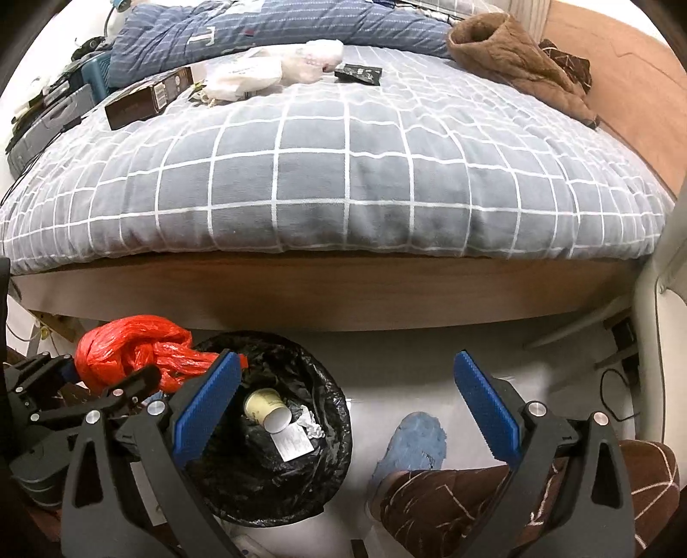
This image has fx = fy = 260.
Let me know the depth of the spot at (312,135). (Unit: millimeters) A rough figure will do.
The depth is 168 mm.

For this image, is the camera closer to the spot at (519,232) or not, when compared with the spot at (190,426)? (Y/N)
N

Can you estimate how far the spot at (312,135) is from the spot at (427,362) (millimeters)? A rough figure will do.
Around 560 mm, point to point.

